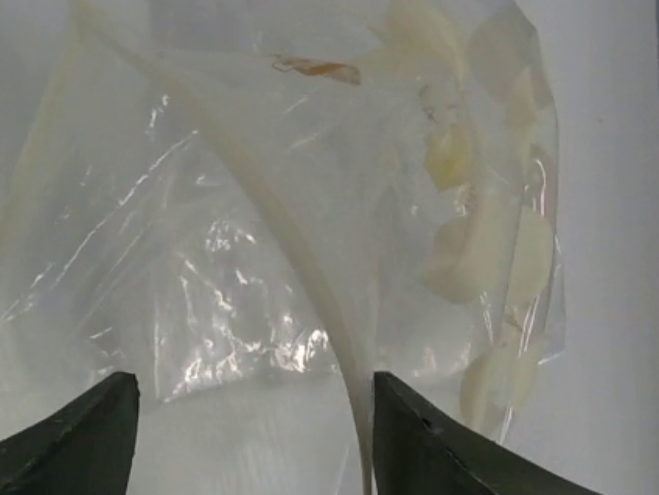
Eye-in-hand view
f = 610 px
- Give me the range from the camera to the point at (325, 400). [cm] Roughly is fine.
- 28 cm
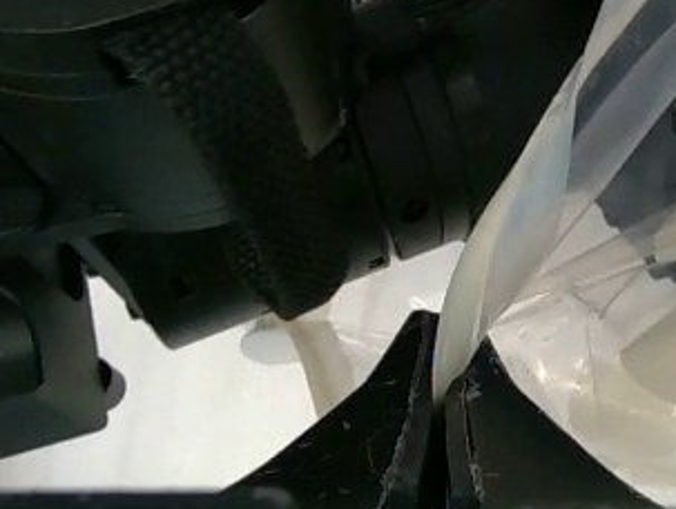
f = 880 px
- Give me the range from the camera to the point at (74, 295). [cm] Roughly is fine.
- 17 cm
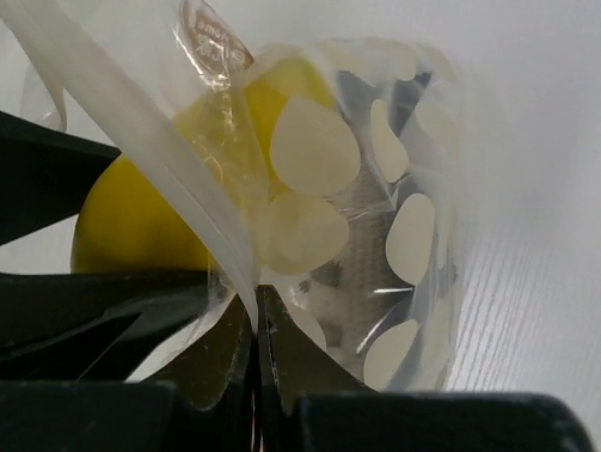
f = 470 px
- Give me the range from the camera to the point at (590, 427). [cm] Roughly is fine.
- 26 cm
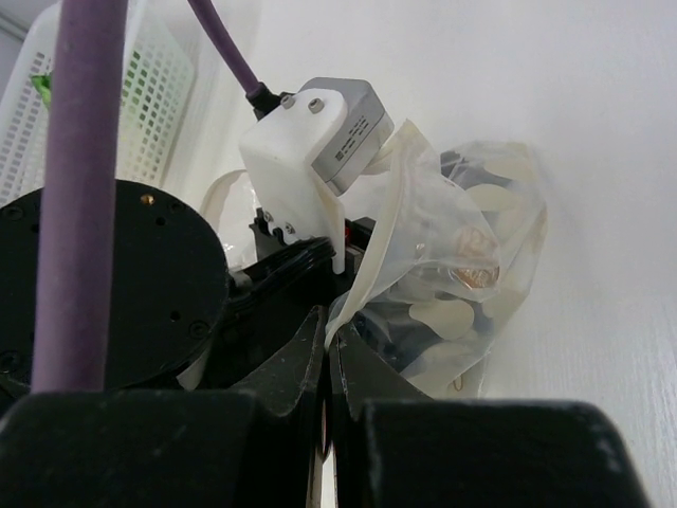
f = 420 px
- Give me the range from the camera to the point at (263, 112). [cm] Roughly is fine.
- 18 cm
